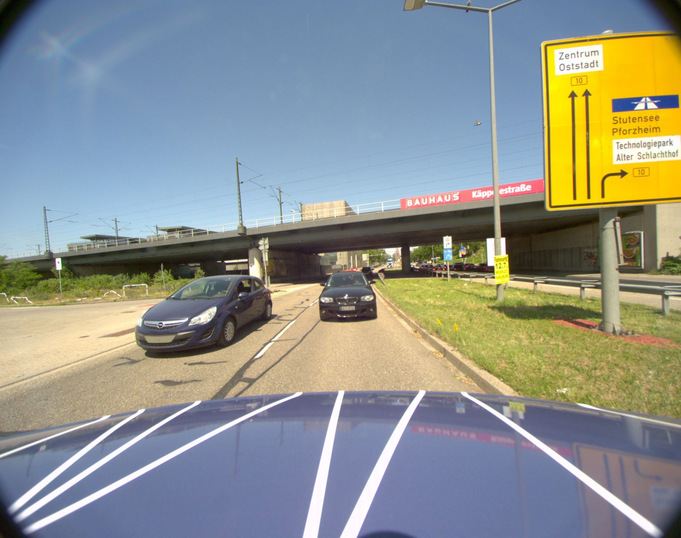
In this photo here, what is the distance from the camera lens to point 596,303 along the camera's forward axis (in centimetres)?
789

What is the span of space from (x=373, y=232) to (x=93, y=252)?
4574 centimetres

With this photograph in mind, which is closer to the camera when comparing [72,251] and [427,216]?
[427,216]

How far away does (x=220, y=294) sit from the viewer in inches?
265

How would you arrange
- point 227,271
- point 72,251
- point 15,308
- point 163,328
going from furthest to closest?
point 227,271
point 72,251
point 15,308
point 163,328

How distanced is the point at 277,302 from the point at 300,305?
1949mm

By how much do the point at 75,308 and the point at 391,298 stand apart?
21140 millimetres

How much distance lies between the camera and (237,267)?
68.8 m

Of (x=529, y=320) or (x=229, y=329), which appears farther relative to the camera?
(x=529, y=320)

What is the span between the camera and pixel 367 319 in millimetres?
6748

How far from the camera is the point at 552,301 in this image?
8.64m

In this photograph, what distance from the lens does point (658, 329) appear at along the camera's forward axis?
5.01 metres

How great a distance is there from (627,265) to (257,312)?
90.9 feet

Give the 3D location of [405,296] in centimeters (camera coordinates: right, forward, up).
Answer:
(304, 1149, -119)

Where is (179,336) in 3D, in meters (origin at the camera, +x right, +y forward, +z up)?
(-2.86, 4.22, -1.14)

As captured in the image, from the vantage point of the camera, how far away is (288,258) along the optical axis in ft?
126

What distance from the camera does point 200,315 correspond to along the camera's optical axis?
4.63 meters

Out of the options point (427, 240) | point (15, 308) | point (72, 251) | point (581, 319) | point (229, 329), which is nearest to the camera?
point (229, 329)

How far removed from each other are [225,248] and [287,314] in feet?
89.8

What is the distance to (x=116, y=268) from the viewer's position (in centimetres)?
5177

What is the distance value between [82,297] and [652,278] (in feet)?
148

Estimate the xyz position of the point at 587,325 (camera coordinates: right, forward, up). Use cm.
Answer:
(587, 570, -127)

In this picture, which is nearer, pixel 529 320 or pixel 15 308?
pixel 529 320
